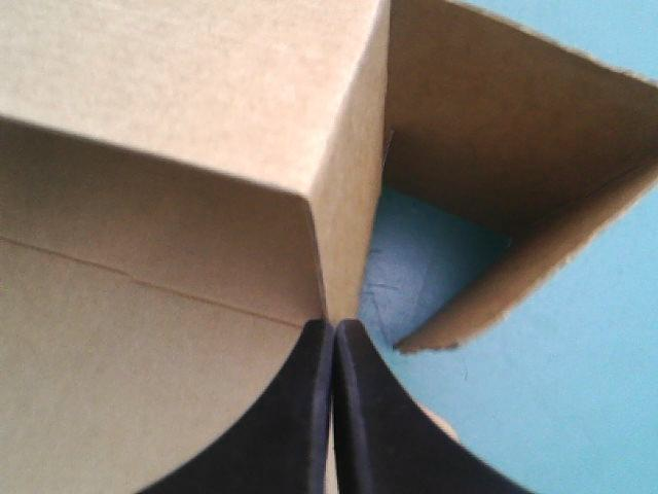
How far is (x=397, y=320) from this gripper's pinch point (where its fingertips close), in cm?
18.9

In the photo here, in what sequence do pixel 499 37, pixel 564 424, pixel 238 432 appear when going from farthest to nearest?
pixel 564 424 → pixel 499 37 → pixel 238 432

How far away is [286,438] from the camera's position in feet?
0.235

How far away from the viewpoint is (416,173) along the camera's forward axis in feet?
0.944

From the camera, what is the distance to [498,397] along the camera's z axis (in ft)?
0.964

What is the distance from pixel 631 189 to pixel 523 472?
0.611ft

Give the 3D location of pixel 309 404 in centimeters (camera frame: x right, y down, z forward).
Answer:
(-0.3, 2.9, 8.2)

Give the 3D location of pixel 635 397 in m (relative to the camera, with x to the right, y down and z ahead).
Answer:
(0.176, 0.100, 0.293)

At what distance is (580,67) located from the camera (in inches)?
6.62

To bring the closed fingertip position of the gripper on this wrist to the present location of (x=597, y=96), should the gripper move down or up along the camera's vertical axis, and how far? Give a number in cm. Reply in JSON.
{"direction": "up", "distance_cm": 7.6}

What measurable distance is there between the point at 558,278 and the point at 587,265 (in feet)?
0.065

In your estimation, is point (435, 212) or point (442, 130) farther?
point (435, 212)

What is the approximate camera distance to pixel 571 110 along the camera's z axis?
0.188 meters

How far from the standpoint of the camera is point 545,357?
11.78 inches

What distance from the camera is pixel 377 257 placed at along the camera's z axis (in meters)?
0.315

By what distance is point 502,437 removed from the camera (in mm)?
288

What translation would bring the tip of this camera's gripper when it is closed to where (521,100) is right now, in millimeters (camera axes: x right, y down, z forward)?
(72, -79, 72)

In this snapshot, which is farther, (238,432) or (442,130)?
(442,130)

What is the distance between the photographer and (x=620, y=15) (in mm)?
353

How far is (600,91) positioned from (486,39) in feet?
0.138

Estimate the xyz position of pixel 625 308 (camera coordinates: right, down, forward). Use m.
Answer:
(0.177, 0.051, 0.306)

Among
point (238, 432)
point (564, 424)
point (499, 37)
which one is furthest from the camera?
point (564, 424)

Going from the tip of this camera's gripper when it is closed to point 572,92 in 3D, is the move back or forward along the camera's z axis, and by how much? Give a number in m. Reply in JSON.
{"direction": "forward", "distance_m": 0.057}

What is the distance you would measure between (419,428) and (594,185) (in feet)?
0.611

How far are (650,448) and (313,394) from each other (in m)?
0.289

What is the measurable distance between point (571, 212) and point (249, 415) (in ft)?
0.641

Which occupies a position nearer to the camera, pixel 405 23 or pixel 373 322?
pixel 405 23
